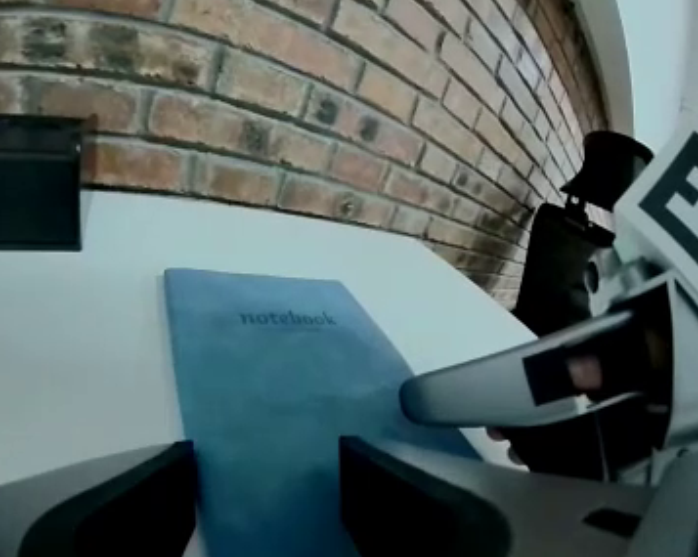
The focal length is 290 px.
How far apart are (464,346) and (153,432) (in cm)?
27.9

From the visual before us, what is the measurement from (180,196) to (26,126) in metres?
0.183

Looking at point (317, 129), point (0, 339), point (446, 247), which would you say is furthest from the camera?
point (446, 247)

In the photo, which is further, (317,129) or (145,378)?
(317,129)

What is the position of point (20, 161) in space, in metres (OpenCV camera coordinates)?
(-0.184, -0.076, 0.099)

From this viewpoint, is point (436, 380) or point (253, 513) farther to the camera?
point (436, 380)

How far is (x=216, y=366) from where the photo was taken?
109 mm

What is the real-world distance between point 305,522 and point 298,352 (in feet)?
0.235

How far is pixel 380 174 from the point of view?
48.3 cm

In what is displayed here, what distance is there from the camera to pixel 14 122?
0.136 meters

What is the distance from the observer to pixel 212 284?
13.8 cm

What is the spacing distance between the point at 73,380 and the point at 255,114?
12.91 inches

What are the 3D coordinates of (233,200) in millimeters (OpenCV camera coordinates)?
(-143, -103, 353)

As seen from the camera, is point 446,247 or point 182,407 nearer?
point 182,407

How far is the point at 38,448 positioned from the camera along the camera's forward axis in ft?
0.192

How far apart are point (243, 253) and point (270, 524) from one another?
21.9 centimetres

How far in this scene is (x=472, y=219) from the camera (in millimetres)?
743

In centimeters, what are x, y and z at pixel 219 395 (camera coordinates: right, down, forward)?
(-4.9, 4.6, 10.2)

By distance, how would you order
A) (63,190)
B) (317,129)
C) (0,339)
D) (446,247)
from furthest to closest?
(446,247) → (317,129) → (63,190) → (0,339)

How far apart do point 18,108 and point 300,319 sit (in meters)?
0.332

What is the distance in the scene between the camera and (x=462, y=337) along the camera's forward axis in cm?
31.3

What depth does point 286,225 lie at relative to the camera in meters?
0.365

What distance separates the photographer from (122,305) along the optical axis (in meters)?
0.136
